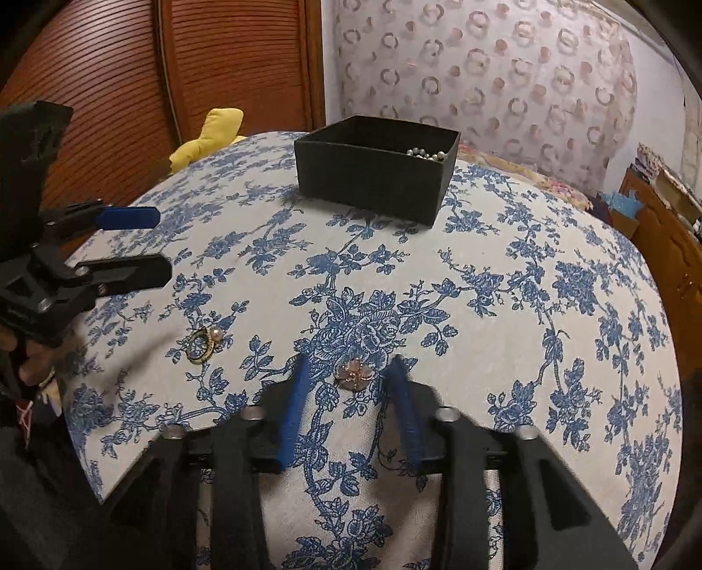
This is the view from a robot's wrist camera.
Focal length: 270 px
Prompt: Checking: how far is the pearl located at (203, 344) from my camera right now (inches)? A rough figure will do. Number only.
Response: 5

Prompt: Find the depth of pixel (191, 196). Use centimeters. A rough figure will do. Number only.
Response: 27

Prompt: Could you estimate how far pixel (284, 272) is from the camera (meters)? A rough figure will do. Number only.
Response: 0.18

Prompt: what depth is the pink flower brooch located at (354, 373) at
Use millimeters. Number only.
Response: 128

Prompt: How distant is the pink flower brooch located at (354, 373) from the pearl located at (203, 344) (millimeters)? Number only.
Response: 89

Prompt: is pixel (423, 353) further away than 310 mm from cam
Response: No.

